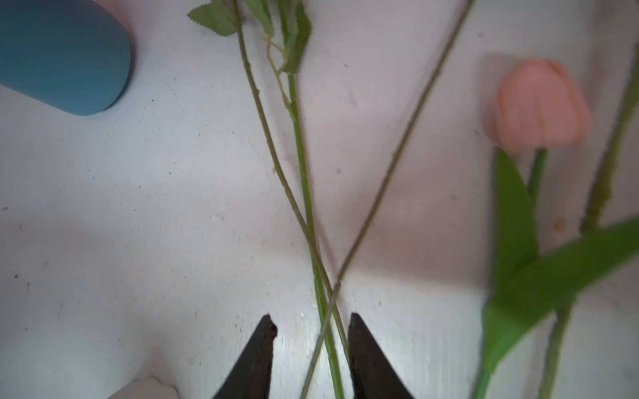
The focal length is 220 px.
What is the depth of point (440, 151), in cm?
14.9
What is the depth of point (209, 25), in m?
0.197
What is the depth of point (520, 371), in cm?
13.1
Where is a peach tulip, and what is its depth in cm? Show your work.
Location: (542, 103)
Endpoints: (533, 58), (546, 147)
Apparent span = sqrt((546 - 533)^2 + (147 - 58)^2) = 90 px
Actual span ≈ 4.4 cm
Depth = focal length * actual span / apparent span = 220 * 4.4 / 90 = 10.8 cm
